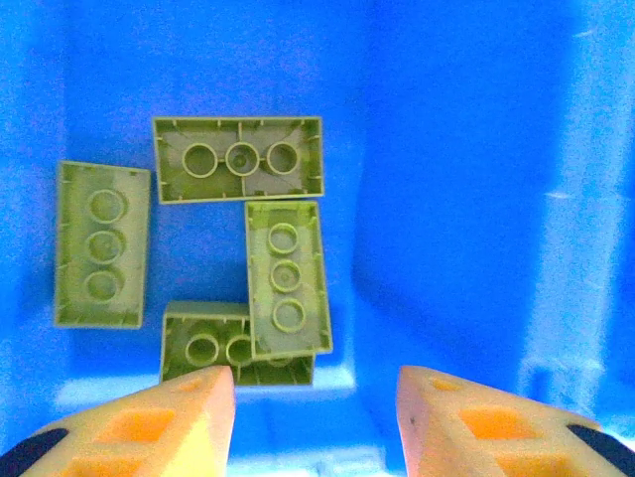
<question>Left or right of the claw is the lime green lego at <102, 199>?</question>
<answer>Left</answer>
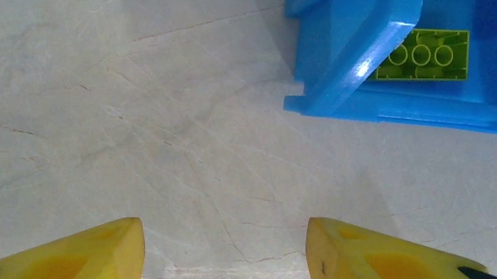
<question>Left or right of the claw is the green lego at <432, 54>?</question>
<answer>Right</answer>
